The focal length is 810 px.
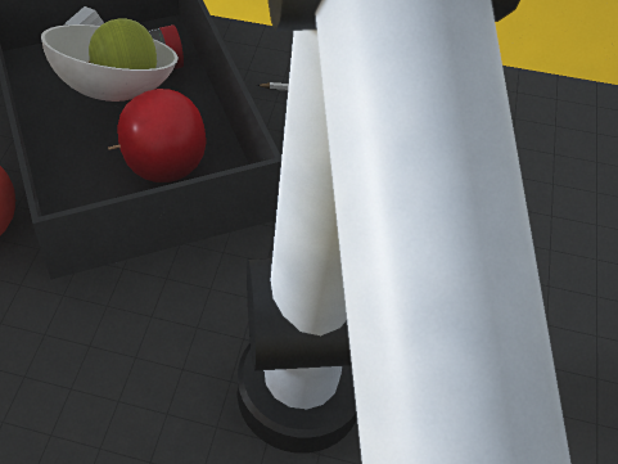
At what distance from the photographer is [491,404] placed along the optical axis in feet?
0.653

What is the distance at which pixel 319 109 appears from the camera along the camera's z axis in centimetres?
31.3

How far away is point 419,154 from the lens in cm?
21.6

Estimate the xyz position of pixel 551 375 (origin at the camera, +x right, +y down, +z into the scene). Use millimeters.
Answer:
(62, 37, 215)

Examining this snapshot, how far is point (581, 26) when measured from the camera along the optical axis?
238.1cm

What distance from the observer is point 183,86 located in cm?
78.8

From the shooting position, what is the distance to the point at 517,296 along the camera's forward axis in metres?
0.211

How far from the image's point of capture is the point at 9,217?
0.639 meters

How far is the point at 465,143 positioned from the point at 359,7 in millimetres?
51

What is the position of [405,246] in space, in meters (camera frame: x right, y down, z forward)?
(0.025, 0.004, 0.211)

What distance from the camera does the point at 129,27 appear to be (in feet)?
2.213

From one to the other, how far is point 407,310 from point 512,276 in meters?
0.028

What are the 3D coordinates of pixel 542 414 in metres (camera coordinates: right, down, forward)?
(0.057, 0.045, 0.204)

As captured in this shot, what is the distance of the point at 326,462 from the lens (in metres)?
0.571
